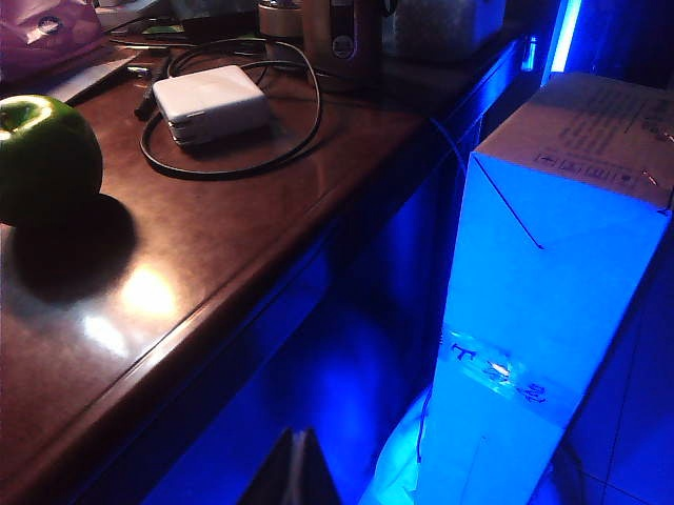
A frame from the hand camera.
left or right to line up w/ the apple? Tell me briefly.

Left.

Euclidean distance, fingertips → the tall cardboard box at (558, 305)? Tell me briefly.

Distance is 27.5cm.

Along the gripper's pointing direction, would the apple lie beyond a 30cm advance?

no

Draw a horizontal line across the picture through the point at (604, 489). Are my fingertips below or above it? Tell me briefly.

The fingertips appear above the point at (604, 489) in the picture.

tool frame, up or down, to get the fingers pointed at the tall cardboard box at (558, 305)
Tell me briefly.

Shift down.

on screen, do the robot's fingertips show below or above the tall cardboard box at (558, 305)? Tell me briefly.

In the picture, the robot's fingertips are below the tall cardboard box at (558, 305).

